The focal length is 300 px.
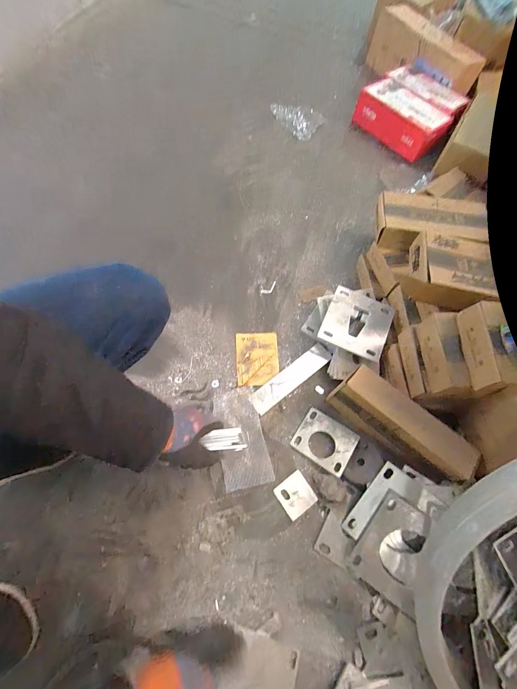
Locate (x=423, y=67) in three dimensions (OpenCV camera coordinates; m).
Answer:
(0.589, -0.993, 1.064)

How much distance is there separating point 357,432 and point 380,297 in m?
0.336

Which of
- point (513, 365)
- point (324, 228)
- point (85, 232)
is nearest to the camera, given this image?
point (513, 365)

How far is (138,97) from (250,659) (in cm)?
139.7

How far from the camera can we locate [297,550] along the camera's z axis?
0.579 meters

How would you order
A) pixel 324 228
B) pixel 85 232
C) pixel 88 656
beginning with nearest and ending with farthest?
pixel 88 656
pixel 324 228
pixel 85 232

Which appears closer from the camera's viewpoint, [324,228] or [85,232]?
[324,228]

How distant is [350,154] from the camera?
39.65 inches

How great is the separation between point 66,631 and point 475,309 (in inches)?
34.61

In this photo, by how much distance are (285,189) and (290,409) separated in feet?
2.385

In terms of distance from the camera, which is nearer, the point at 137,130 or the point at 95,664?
the point at 95,664

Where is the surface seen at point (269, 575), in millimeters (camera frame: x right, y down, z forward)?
(21, 433, 557)

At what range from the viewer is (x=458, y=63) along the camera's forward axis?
1038mm

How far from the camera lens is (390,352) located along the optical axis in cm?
67.6

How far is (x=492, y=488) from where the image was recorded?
36.3 cm

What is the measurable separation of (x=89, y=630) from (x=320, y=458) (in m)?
0.502

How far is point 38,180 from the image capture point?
3.477 ft

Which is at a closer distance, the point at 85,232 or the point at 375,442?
the point at 375,442

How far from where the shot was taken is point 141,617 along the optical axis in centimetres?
51.5

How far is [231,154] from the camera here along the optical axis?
976mm

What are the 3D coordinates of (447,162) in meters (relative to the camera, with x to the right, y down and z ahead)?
(0.590, -0.569, 0.930)

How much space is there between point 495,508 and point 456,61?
1.426m

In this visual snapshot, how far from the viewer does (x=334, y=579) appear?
1.836 feet
